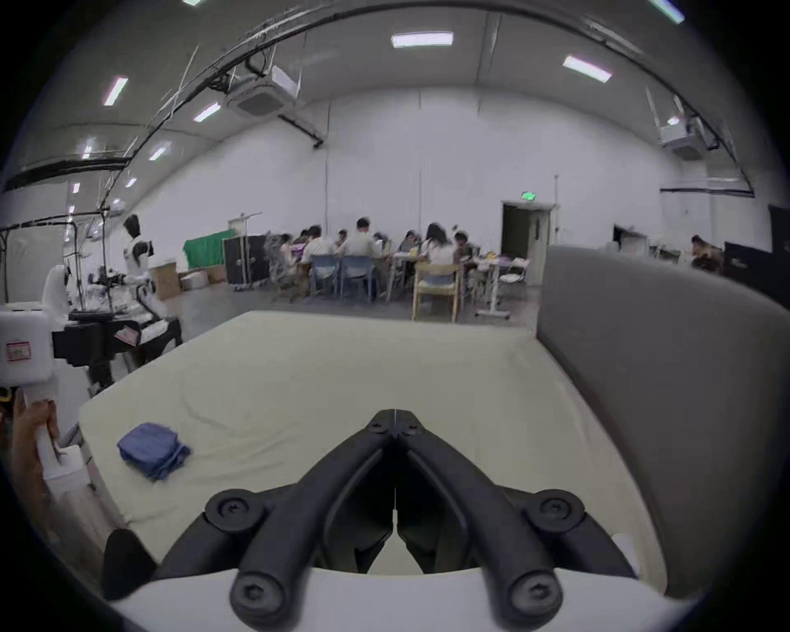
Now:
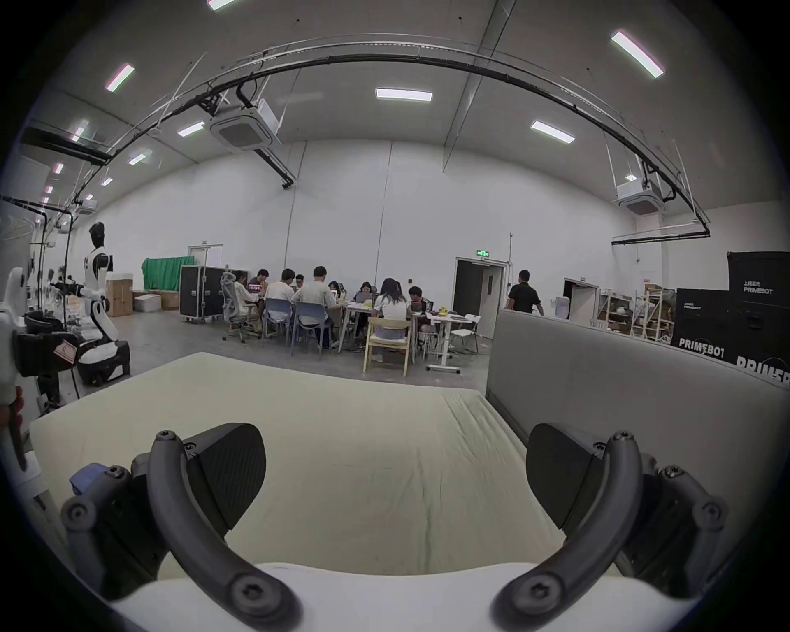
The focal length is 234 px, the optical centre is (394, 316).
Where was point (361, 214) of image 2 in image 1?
[398, 164]
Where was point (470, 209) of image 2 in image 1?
[511, 151]
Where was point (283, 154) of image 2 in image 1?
[308, 115]
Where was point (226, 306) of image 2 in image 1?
[273, 269]
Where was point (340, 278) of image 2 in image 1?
[383, 230]
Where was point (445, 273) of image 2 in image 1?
[491, 220]
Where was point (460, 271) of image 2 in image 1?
[506, 216]
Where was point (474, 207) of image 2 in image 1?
[514, 149]
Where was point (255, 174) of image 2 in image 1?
[283, 140]
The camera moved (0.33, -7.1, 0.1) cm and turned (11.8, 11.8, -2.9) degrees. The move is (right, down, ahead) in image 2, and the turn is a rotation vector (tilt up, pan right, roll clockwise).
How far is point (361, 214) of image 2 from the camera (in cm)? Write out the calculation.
In image 1: (398, 164)
Lens distortion: too large to triangulate
Depth ~ 585.8 cm
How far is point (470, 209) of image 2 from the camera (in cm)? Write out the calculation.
In image 1: (511, 151)
Lens distortion: too large to triangulate
Depth ~ 587.3 cm
